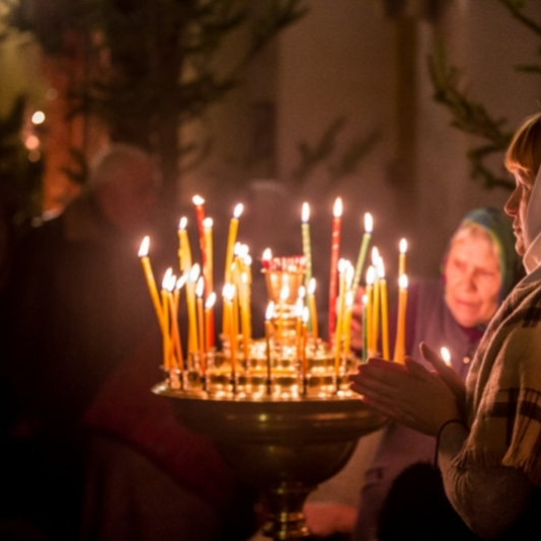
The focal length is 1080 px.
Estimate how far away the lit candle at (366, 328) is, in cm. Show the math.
Endpoints: (367, 294), (365, 361)
Physical span ≈ 16.6 cm
Apparent span = √((367 − 365)² + (361 − 294)²) = 67 px
Depth = focal length × physical span ÷ apparent span = 1080 × 16.6 ÷ 67 = 267.6 cm
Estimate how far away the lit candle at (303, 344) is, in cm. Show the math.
Endpoints: (305, 305), (303, 394)
Physical span ≈ 21.2 cm
Apparent span = √((305 − 303)² + (394 − 305)²) = 89 px
Depth = focal length × physical span ÷ apparent span = 1080 × 21.2 ÷ 89 = 257.3 cm
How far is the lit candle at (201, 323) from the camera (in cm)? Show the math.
Endpoints: (199, 277), (202, 371)
Physical span ≈ 23.1 cm
Apparent span = √((202 − 199)² + (371 − 277)²) = 94 px
Depth = focal length × physical span ÷ apparent span = 1080 × 23.1 ÷ 94 = 265.4 cm
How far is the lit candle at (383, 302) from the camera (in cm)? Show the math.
Endpoints: (380, 257), (387, 360)
Physical span ≈ 25.3 cm
Apparent span = √((387 − 380)² + (360 − 257)²) = 103 px
Depth = focal length × physical span ÷ apparent span = 1080 × 25.3 ÷ 103 = 265.3 cm
